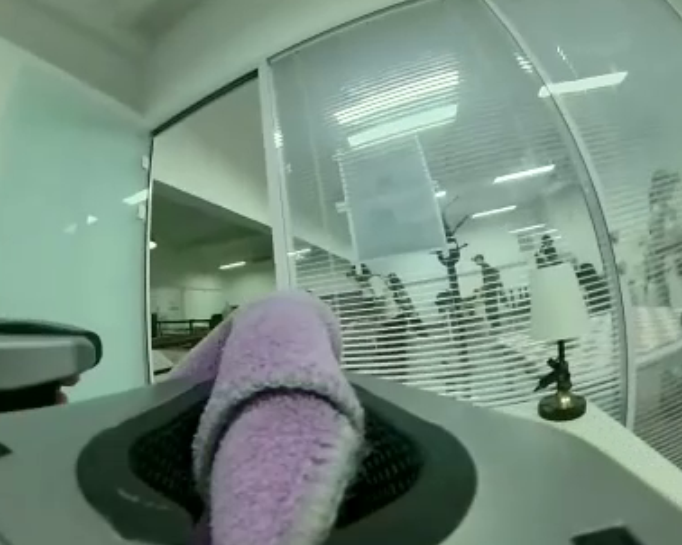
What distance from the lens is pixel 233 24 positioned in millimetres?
1173

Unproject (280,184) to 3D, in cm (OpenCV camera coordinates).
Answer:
(-23.4, -34.9, 103.1)

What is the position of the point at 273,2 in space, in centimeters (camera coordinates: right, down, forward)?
(-30.4, -155.2, 109.8)

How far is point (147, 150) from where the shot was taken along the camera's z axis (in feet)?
4.281

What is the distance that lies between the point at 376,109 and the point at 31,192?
61.41 inches

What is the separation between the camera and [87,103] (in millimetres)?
910

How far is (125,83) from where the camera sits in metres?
1.306

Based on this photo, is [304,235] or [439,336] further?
[304,235]

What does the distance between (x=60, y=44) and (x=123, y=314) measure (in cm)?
189.2

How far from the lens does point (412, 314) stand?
888 mm

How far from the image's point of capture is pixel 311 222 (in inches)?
39.59

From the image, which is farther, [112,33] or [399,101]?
[112,33]

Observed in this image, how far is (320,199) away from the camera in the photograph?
998 mm

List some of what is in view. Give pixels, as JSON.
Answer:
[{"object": "purple cloth", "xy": [278, 468]}]

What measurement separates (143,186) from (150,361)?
103.5 centimetres

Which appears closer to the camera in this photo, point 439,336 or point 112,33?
point 439,336

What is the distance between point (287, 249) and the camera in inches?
39.72

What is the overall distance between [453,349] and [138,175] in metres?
1.768
